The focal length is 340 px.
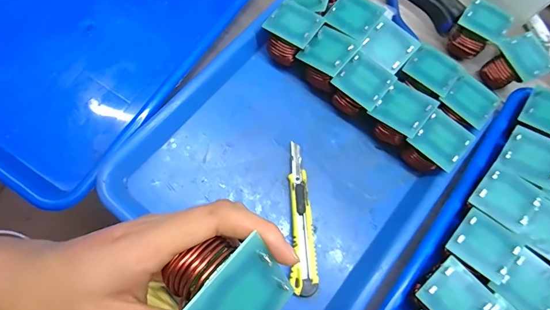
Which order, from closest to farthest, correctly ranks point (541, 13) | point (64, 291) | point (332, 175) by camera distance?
point (64, 291), point (332, 175), point (541, 13)

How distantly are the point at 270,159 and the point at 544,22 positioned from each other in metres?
0.376

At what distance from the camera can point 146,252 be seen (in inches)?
5.60

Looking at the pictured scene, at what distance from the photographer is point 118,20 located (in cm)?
36.4

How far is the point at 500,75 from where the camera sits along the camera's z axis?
0.389 meters

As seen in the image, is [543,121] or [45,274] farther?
[543,121]

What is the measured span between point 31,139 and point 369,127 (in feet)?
1.104

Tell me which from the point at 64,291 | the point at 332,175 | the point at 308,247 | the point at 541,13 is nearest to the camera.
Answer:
the point at 64,291

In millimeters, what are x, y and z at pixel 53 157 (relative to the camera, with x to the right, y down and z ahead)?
(-211, 3, 309)

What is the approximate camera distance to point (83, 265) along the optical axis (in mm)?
141

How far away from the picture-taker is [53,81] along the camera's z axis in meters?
0.332

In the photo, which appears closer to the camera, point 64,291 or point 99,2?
point 64,291

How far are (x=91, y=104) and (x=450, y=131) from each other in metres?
0.347

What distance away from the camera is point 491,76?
397 mm

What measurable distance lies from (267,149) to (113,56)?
7.52 inches

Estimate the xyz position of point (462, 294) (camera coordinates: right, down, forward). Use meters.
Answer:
(0.149, 0.112, 0.285)

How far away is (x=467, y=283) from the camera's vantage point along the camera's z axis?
0.286 meters

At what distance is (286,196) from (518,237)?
7.81 inches

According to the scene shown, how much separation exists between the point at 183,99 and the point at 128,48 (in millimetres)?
104

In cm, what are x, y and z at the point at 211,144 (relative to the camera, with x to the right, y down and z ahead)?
(-6.4, -1.0, 33.4)

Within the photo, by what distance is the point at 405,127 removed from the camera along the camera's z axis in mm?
323

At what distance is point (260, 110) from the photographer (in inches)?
13.91

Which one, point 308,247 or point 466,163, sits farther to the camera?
point 466,163
